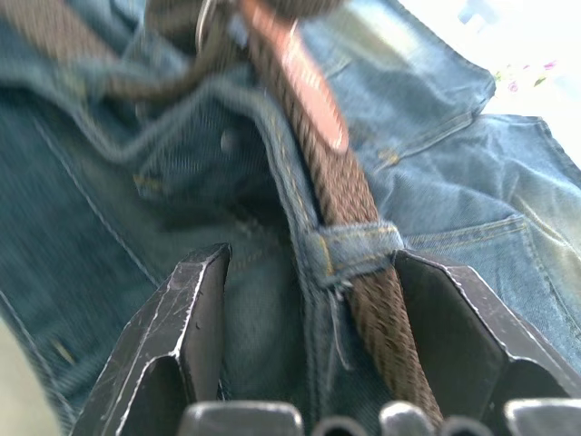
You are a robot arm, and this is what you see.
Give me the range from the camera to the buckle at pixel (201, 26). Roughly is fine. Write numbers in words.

ten centimetres

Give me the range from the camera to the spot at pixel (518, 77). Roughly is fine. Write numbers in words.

forty-one centimetres

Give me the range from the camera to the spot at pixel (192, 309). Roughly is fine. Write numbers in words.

seven centimetres

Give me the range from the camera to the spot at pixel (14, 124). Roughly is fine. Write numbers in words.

twelve centimetres

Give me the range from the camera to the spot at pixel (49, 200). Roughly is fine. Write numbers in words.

twelve centimetres

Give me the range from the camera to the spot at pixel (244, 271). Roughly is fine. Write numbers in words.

twelve centimetres

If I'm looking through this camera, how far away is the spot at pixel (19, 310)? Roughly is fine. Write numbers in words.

ten centimetres

